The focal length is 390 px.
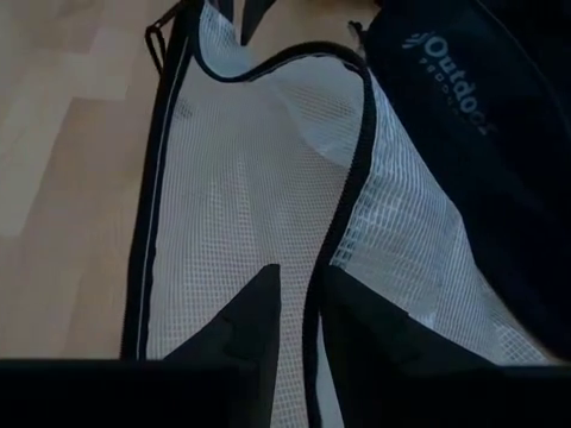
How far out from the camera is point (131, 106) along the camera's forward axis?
12.37 inches

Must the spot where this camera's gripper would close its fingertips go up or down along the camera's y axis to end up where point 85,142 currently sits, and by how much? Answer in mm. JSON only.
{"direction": "up", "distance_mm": 74}

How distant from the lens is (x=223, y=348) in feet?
0.20

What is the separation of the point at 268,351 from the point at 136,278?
0.19 meters

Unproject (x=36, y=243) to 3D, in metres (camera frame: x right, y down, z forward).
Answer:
(-0.157, 0.018, 0.232)

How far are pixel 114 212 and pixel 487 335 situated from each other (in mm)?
252

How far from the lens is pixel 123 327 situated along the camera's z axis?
0.21 metres

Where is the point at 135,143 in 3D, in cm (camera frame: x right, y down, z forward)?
(-11.7, -5.5, 29.2)

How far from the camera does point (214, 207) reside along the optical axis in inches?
10.17

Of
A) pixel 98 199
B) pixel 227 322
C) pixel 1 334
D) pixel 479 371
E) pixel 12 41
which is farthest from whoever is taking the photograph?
pixel 12 41

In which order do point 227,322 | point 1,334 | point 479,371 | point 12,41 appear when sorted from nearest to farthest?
point 479,371 → point 227,322 → point 1,334 → point 12,41

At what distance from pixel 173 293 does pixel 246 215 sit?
0.227 feet

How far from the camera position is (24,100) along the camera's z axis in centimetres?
29.7

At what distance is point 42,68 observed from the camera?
1.056 feet

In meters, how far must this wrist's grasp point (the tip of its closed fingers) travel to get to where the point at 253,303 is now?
0.03

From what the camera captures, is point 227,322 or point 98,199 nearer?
point 227,322

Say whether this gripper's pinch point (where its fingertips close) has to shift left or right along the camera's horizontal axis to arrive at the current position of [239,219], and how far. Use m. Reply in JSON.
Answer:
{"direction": "left", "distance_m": 0.034}

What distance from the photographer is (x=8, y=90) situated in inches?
11.81

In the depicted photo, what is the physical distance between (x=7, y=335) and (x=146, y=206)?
110 mm

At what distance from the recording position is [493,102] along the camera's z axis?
0.28 meters

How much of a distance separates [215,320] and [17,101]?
321 mm

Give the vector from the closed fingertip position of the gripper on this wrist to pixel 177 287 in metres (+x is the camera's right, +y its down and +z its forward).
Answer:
(-0.069, 0.025, 0.119)

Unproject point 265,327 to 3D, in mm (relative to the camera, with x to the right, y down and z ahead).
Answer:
(-4, 20, 69)

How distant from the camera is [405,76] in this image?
1.021 ft

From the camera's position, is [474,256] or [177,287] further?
[474,256]

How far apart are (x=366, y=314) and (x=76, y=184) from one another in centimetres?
25.1
